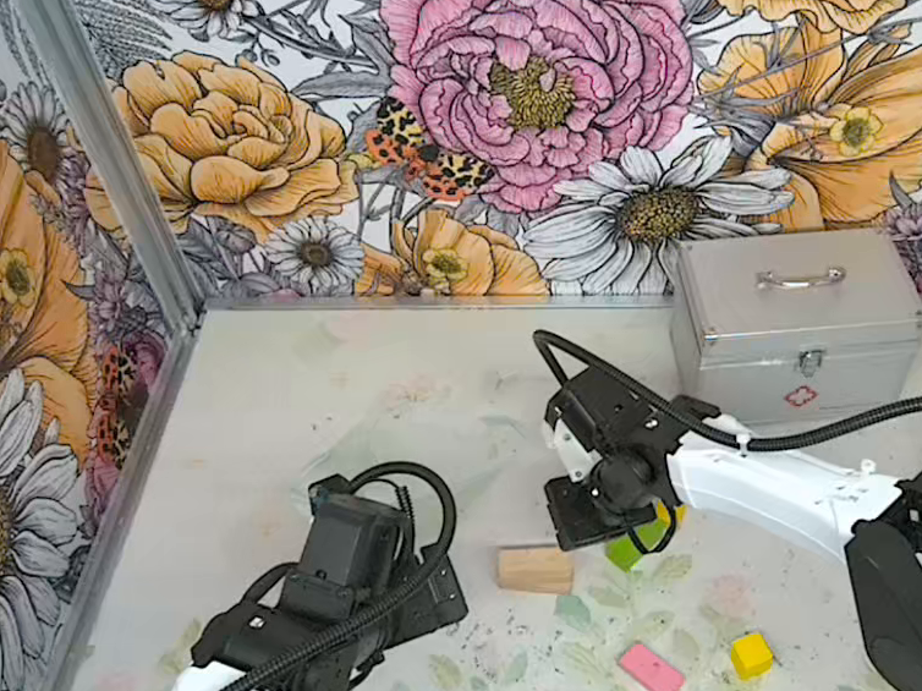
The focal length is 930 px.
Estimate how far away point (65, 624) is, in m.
1.001
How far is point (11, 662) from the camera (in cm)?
91.0
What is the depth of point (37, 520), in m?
0.954
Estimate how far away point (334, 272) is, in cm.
124.4
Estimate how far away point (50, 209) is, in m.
0.974
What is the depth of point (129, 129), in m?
1.069
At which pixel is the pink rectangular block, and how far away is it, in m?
(663, 680), 0.905 m
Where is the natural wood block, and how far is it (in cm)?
(515, 568), 94.9 cm
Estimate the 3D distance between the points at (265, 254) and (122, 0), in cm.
34.9
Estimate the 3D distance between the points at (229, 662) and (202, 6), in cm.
71.6
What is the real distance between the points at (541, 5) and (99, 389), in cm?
65.8
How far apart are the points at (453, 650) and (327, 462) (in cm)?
28.5
